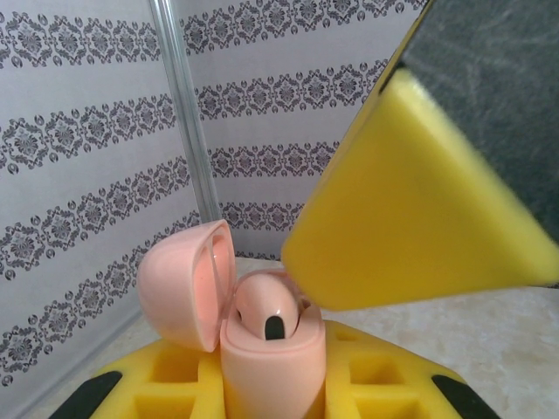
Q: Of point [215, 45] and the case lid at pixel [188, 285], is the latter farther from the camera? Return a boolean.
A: False
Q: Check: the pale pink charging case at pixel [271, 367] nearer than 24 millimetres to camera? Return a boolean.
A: False
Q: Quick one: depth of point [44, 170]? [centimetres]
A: 50.7 centimetres
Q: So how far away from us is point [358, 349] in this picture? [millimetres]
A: 71 millimetres
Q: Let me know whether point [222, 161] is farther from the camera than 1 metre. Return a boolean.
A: False
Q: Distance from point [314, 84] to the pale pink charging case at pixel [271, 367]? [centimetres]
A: 63.7 centimetres
